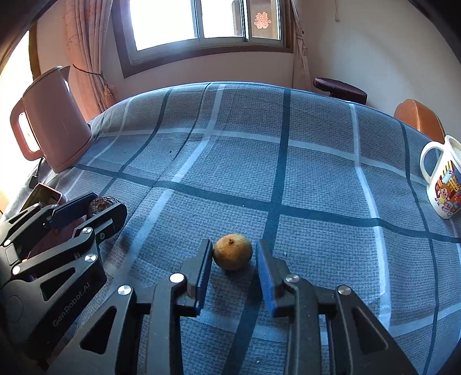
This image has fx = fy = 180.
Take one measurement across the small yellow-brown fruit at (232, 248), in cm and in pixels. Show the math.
Actual size ≈ 2.5 cm
Edge pixels: (231, 233), (234, 271)
Size in pixels = sqrt((234 - 231)^2 + (271 - 233)^2) = 38 px
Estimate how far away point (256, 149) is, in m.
0.211
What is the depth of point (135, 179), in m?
0.195
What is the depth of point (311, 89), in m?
1.763
